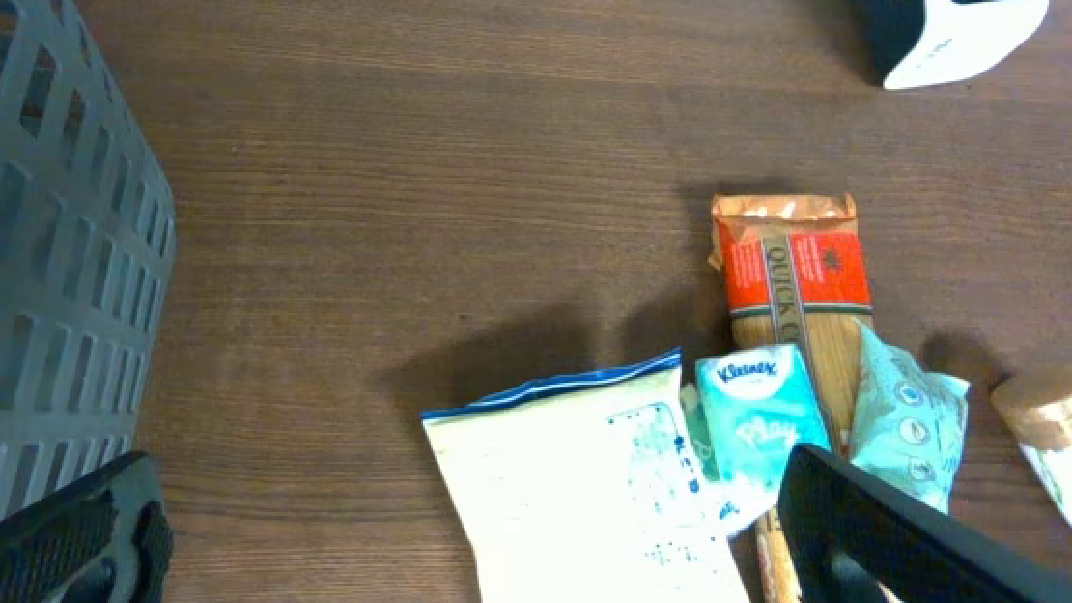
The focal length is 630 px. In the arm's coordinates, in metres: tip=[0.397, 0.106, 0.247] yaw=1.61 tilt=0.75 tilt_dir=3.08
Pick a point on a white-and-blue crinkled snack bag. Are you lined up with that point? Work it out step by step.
White-and-blue crinkled snack bag: pixel (908, 428)
Spot straight below the gripper: (426, 457)
Error right in the picture ≈ 0.239 m
Error up in the picture ≈ 0.017 m
Picture right, in the arm's axes = (cos(yaw), sin(yaw)) = (cos(1.61), sin(1.61)) = (-0.039, 0.999)
Picture up, in the arm's axes = (-sin(yaw), cos(yaw)) = (-0.999, -0.039)
Move = error right × picture right + error up × picture up = 0.239 × (-0.039, 0.999) + 0.017 × (-0.999, -0.039) = (-0.026, 0.238) m
New position = tip + move = (0.397, 0.106) + (-0.026, 0.238) = (0.371, 0.344) m
Length of the move = √((-0.026)² + 0.238²) = 0.239 m
Lined up (within 0.02 m)? 0.239 ≥ 0.02, so no
